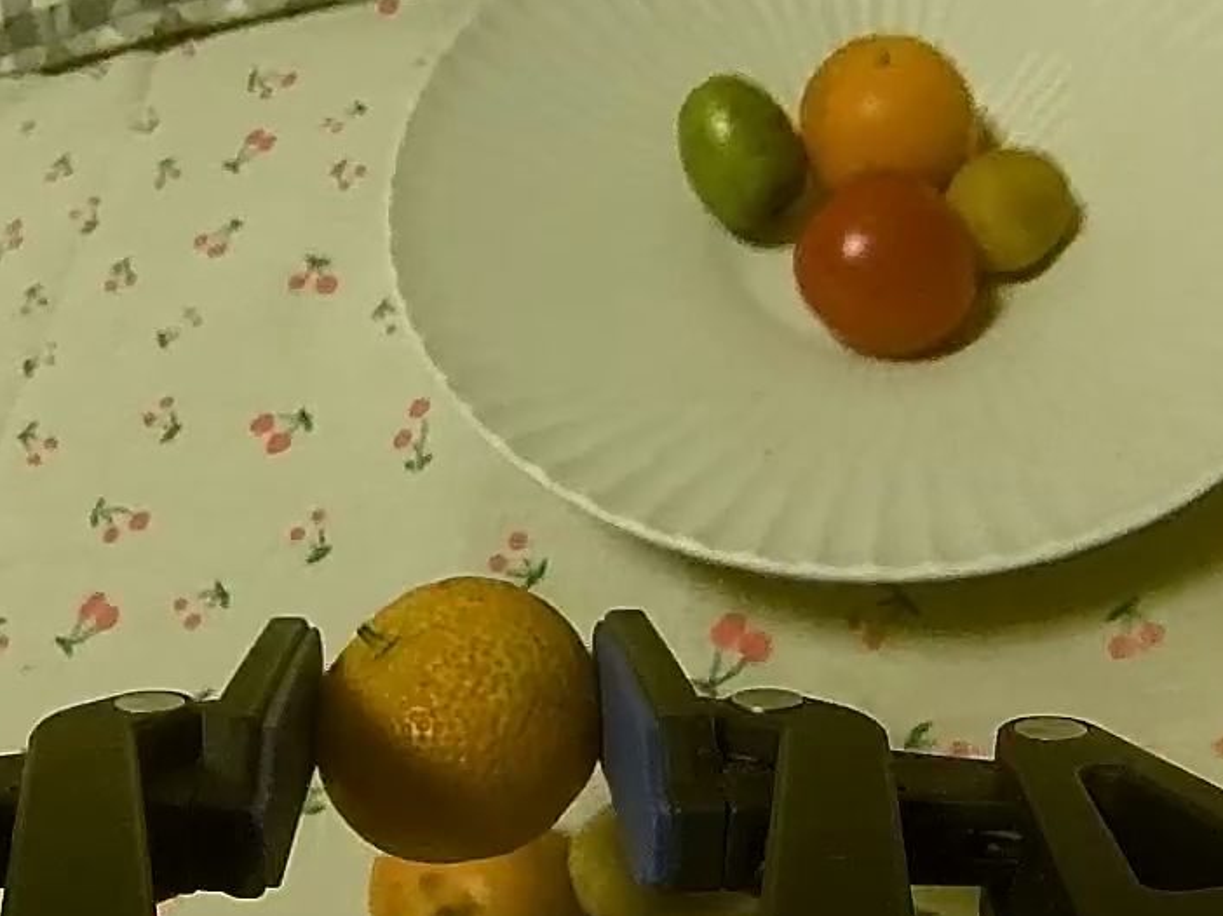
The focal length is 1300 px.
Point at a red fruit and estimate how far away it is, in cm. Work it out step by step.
Position in the image: (889, 272)
Opposite edges: (826, 199), (951, 335)
Size in pixels = sqrt((951 - 826)**2 + (335 - 199)**2) = 185 px
True size ~ 3.8 cm
Distance = focal length * true size / size in pixels = 1300 * 3.8 / 185 = 26.7 cm
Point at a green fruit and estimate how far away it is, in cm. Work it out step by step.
Position in the image: (743, 162)
Opposite edges: (699, 196), (783, 112)
Size in pixels = sqrt((783 - 699)**2 + (196 - 112)**2) = 119 px
True size ~ 2.7 cm
Distance = focal length * true size / size in pixels = 1300 * 2.7 / 119 = 29.5 cm
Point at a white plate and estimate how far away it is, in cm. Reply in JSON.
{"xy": [647, 359], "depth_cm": 26.7}
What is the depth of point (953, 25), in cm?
30.4
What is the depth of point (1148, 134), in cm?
26.5
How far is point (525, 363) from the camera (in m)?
0.258
